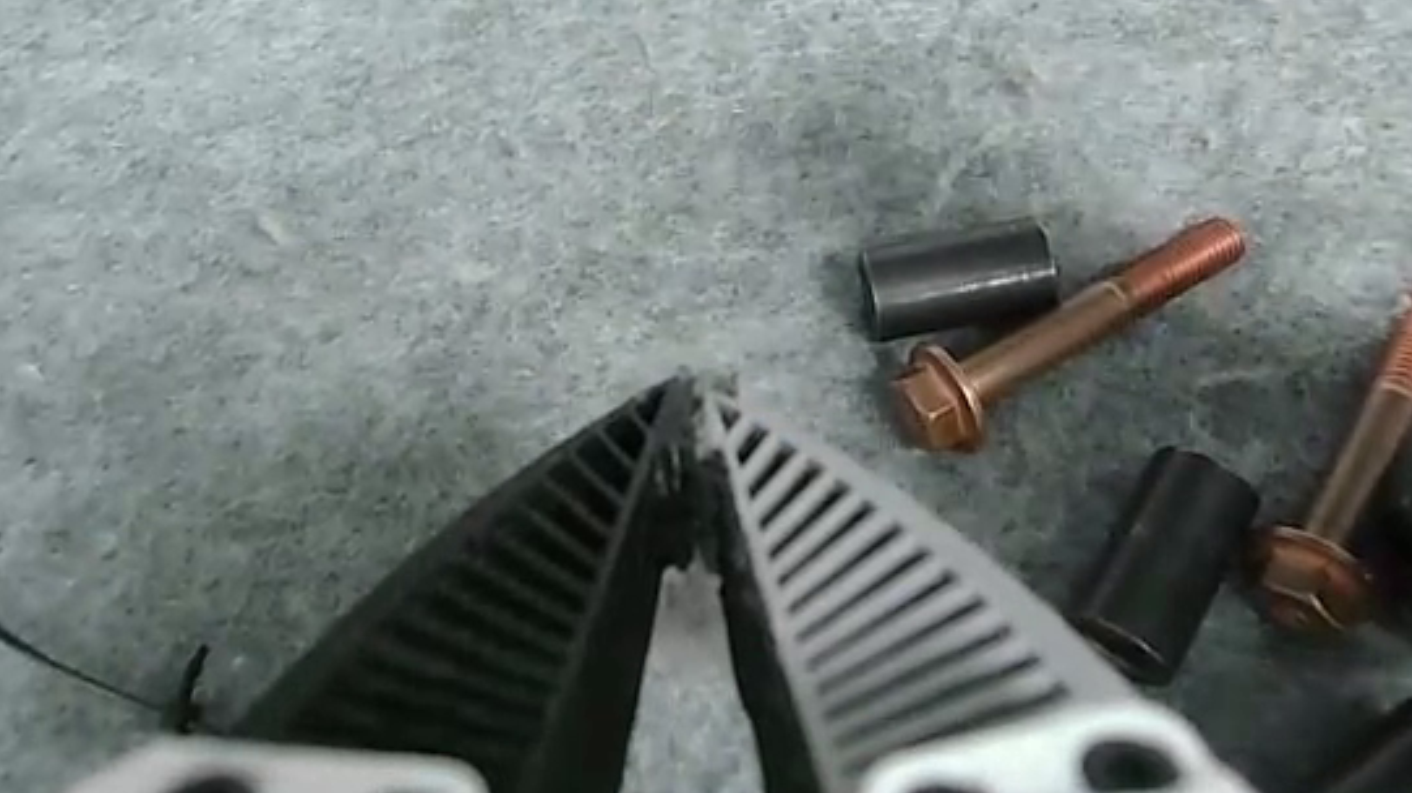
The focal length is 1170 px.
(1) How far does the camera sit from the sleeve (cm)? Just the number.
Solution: 20.6
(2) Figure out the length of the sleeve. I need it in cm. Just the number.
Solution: 3.4
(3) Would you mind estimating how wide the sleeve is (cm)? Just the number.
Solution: 1.7
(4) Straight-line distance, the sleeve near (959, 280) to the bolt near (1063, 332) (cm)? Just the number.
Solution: 2.0
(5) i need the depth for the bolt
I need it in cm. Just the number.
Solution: 20.3
